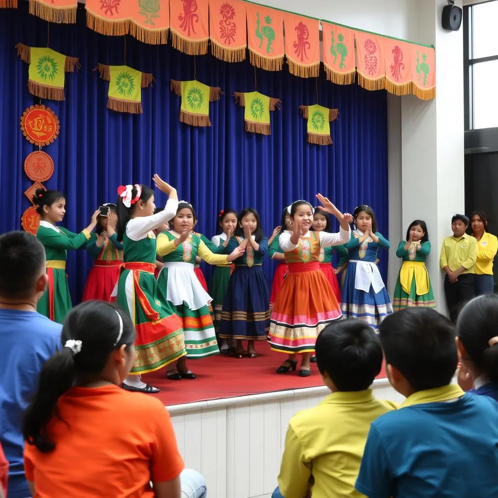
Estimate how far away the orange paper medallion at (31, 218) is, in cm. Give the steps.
Edges: (32, 205), (32, 234)
True size ≈ 21.7 cm
Apparent size = 234 - 205 = 29 px
Focal length ≈ 640 px
Depth = focal length * true size / apparent size = 640 * 21.7 / 29 = 478.9 cm
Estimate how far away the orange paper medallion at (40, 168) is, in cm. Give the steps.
Edges: (39, 150), (39, 182)
True size ≈ 24.4 cm
Apparent size = 182 - 150 = 32 px
Depth = focal length * true size / apparent size = 640 * 24.4 / 32 = 488.0 cm
